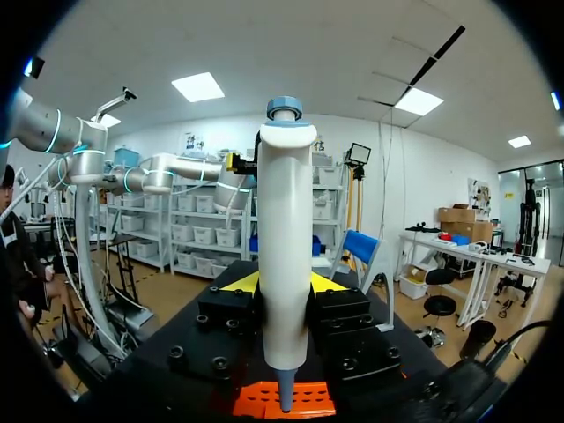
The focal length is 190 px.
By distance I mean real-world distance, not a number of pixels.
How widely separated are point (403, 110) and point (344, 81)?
1.161m

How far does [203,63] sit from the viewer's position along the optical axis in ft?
4.839

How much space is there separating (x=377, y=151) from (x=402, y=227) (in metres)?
1.345

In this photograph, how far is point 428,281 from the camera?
114.7 cm

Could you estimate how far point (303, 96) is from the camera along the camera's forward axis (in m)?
2.282

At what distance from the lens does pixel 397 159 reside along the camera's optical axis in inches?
106.11

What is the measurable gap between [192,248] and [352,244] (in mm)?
2716

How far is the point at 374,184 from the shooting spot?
2691 millimetres

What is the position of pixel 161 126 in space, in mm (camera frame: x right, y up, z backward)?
(-2501, 1606, -2882)

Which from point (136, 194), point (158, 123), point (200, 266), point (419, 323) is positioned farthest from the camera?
point (158, 123)

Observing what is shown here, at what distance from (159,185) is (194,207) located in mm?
1856

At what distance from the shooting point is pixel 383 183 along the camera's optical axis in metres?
2.685

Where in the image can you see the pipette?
(284, 220)

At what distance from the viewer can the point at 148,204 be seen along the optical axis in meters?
2.294

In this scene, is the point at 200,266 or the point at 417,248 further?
the point at 417,248

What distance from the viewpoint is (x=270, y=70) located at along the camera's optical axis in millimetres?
1741

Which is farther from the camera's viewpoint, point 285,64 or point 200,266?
point 200,266

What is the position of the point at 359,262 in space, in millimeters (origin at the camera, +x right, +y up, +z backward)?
(292, -221, -669)
